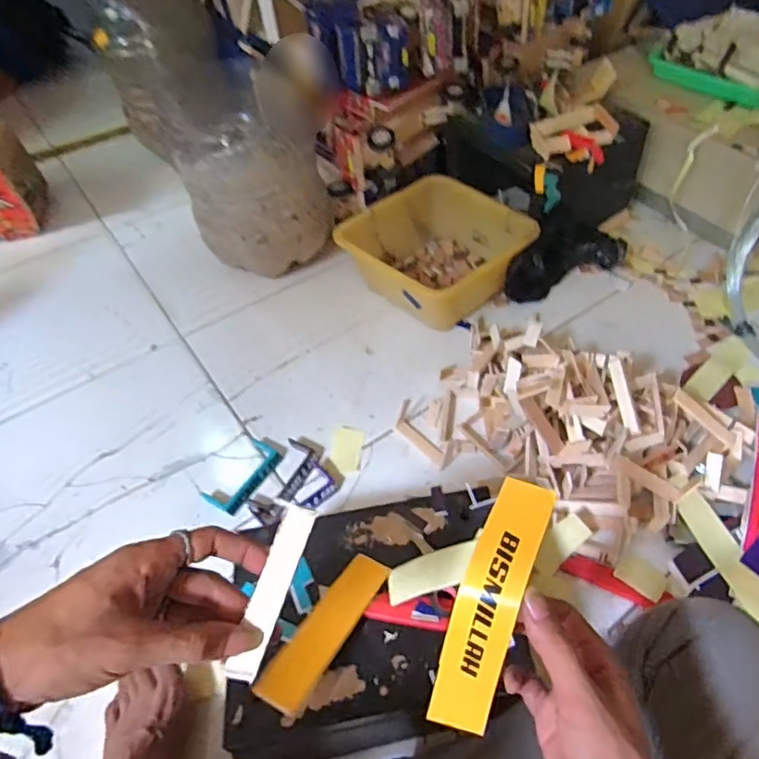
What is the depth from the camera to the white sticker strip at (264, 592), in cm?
35.9
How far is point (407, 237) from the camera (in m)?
0.981
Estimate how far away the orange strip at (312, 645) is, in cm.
53.8
